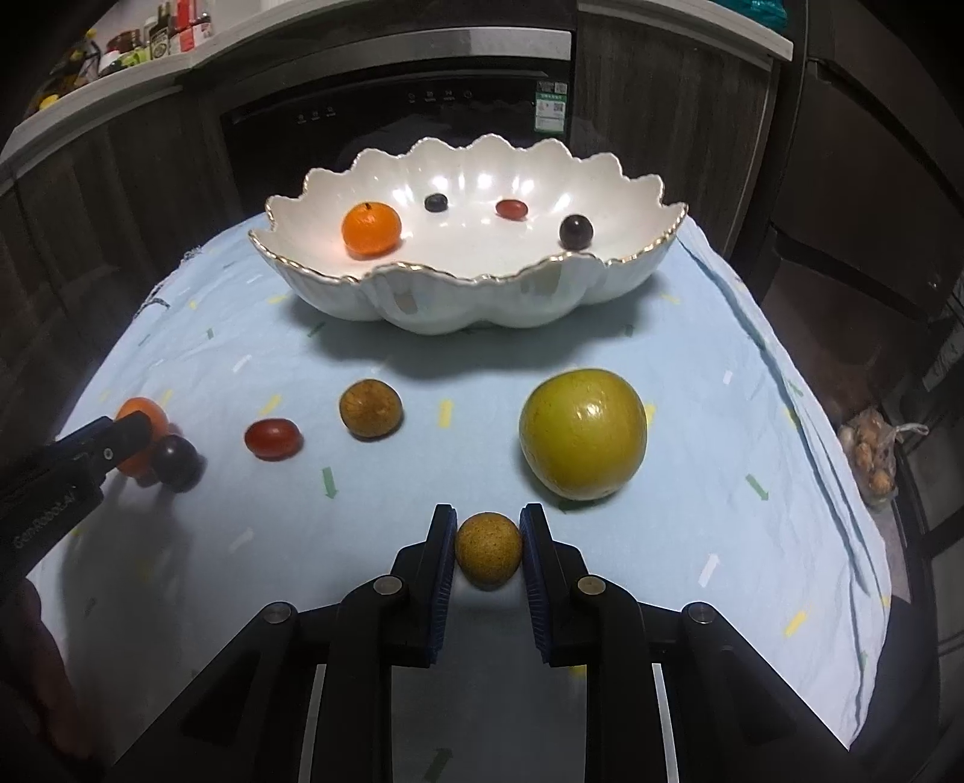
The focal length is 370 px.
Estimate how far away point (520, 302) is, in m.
0.148
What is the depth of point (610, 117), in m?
0.393
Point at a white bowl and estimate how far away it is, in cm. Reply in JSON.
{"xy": [463, 265], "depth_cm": 24.1}
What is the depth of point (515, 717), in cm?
9.1
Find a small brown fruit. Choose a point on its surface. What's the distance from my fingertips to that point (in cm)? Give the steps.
Where the fingertips would meet: at (491, 516), depth ~ 12.9 cm
Small brown fruit: at (369, 406), depth ~ 15.1 cm
Ahead = object depth - fingertip depth = 15.1 - 12.9 = 2.2 cm
Right of the fingertips ~ -5.1 cm
Down from the fingertips ~ -4.0 cm
Total distance = sqrt(ahead**2 + right**2 + down**2) = sqrt(2.2**2 + (-5.1)**2 + (-4.0)**2) = 6.8 cm
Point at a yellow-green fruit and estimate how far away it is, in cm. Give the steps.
Pixel: (584, 422)
Edge pixels: (583, 369), (583, 500)
Span in pixels = 500 - 369 = 131 px
Physical span ~ 4.5 cm
Depth = focal length * physical span / span in pixels = 370 * 4.5 / 131 = 12.7 cm
